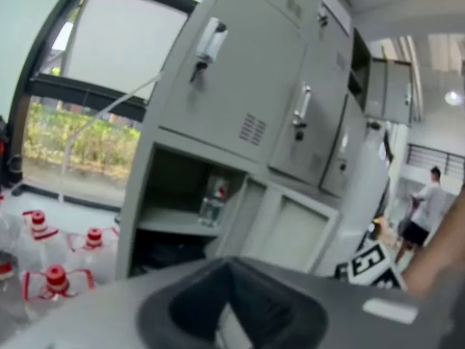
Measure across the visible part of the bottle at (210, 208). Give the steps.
True size ~ 16.0 cm
Endpoints: (205, 226), (221, 178)
Apparent size = sqrt((221 - 205)**2 + (226 - 178)**2) = 51 px
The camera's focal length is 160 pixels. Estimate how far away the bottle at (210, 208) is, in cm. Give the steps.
Depth = focal length * true size / apparent size = 160 * 16.0 / 51 = 50.2 cm
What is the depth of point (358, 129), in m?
0.611
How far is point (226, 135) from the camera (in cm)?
35.0
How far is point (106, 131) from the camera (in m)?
0.843
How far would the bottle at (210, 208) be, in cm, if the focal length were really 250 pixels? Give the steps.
Depth = focal length * true size / apparent size = 250 * 16.0 / 51 = 78.4 cm
